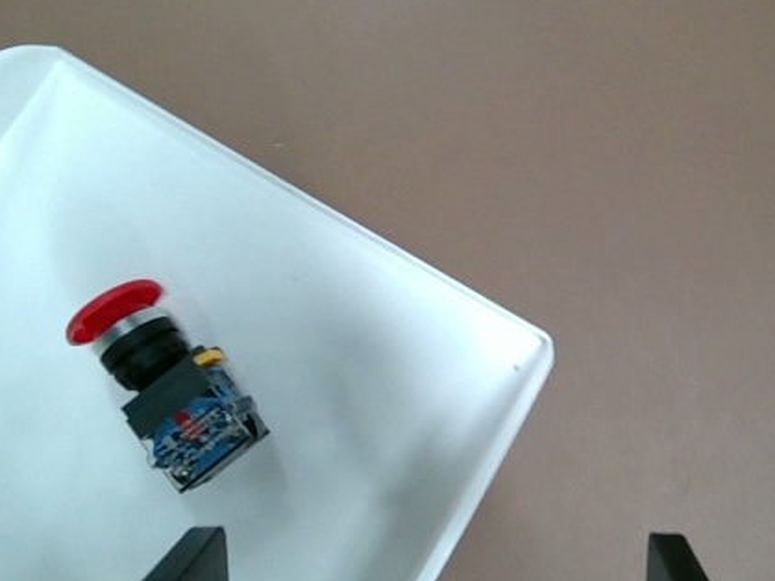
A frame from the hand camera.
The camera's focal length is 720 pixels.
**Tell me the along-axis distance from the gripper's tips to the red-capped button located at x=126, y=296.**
11.6 cm

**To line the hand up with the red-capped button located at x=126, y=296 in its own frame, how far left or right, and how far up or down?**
12.8 cm left and 4.4 cm up

